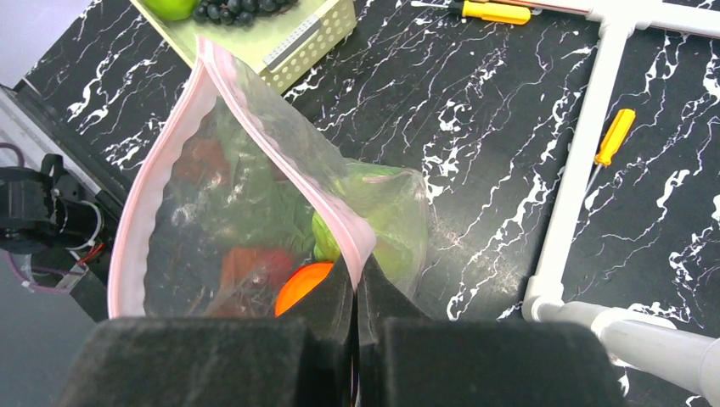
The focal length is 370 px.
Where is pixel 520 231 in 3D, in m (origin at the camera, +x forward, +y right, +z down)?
(0.413, 0.180, 0.027)

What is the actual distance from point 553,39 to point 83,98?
660mm

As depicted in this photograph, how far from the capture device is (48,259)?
1.597 ft

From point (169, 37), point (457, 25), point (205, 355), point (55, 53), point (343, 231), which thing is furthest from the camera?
point (55, 53)

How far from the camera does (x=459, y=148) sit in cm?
44.2

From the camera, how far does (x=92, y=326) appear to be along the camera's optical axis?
468 mm

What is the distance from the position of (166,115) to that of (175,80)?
0.180 ft

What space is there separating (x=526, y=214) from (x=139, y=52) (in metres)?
0.585

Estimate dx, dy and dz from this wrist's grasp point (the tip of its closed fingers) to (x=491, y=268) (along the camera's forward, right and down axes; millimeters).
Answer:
(260, 147, 49)

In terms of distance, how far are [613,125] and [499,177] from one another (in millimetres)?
135

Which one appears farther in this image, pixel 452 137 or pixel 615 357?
pixel 452 137

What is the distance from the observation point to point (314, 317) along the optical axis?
82 millimetres

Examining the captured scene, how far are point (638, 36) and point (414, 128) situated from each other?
28.7 cm

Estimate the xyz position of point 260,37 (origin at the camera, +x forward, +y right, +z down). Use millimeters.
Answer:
(510, -140, -236)

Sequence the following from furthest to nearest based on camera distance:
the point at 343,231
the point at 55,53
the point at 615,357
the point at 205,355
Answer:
1. the point at 55,53
2. the point at 615,357
3. the point at 343,231
4. the point at 205,355

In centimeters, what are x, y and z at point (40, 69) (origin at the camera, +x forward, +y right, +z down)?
(56.8, -49.9, -21.6)

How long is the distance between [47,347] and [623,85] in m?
0.786

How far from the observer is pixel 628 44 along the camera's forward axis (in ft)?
1.426

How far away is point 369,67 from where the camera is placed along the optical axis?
0.481 m

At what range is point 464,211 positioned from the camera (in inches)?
16.77

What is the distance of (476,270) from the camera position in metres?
0.411

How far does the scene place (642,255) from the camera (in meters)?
0.389

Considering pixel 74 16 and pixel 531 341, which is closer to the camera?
pixel 531 341

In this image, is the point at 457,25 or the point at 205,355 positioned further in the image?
the point at 457,25

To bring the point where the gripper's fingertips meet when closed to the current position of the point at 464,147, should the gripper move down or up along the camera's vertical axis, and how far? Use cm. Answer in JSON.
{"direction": "up", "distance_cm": 9.1}

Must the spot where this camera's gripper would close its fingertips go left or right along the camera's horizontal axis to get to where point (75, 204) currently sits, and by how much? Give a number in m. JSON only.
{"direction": "left", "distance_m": 0.350}

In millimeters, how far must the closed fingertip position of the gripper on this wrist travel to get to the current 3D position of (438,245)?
290
